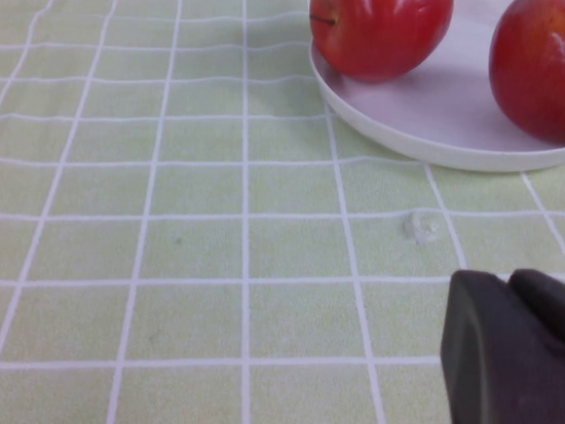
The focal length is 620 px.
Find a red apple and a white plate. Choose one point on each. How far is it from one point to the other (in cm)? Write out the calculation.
Red apple: pixel (381, 0), depth ≈ 32.7 cm
White plate: pixel (436, 115), depth ≈ 35.5 cm
Difference across the image ≈ 6.7 cm
Depth difference = 35.5 - 32.7 = 2.8 cm
Total distance = √(difference across the image² + depth difference²) = √(6.7² + 2.8²) = 7.3 cm
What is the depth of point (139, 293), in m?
0.262
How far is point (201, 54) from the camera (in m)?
0.405
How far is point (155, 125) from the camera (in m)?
0.349
